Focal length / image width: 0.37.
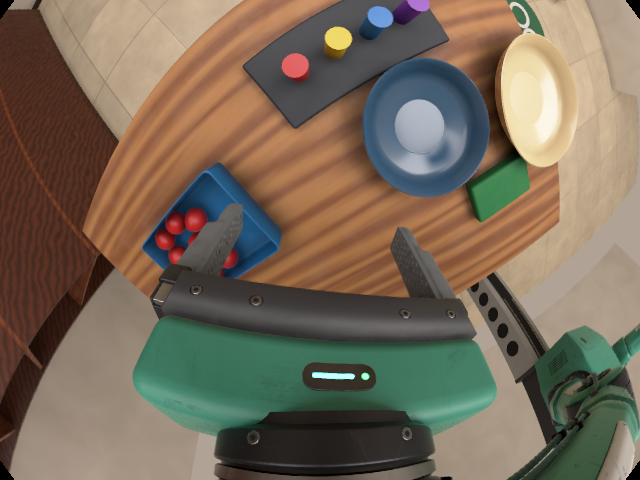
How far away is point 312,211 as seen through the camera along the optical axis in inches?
14.45

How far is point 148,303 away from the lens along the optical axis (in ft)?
4.713

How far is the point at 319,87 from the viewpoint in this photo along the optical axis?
0.257m

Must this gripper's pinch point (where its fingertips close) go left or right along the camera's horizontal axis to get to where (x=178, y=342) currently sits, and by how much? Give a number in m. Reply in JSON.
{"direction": "left", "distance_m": 0.038}

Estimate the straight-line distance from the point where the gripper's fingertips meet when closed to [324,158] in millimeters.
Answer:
190

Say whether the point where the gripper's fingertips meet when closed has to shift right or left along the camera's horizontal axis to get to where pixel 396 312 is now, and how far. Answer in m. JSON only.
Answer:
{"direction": "right", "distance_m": 0.026}

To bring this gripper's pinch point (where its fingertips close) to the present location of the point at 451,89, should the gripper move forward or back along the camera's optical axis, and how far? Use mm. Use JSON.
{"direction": "forward", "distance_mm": 78}

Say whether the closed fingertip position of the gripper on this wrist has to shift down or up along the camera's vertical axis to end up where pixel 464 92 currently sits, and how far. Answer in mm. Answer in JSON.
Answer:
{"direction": "up", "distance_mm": 194}

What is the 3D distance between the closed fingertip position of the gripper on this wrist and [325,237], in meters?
0.229

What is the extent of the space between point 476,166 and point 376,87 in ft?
0.596

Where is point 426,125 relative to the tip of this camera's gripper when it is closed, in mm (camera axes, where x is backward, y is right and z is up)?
(-121, 153, 156)

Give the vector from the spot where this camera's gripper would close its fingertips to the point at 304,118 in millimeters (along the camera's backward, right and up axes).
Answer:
(-116, -21, 151)

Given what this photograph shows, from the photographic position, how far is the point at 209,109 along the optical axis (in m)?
0.274

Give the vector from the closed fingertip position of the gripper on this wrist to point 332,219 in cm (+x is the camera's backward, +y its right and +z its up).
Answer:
(-21.1, 2.0, 2.4)

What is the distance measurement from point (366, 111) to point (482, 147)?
18.1cm

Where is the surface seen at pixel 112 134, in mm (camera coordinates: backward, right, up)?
(-905, -1240, 631)

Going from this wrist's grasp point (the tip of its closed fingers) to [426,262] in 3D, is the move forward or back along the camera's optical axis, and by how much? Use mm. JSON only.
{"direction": "back", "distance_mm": 37}

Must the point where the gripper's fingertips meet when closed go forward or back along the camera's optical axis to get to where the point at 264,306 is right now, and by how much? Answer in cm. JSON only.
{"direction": "back", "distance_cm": 9.6}

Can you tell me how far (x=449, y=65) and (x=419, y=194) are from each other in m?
0.183

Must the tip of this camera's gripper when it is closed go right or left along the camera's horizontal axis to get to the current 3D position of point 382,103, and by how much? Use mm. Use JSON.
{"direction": "right", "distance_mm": 82}
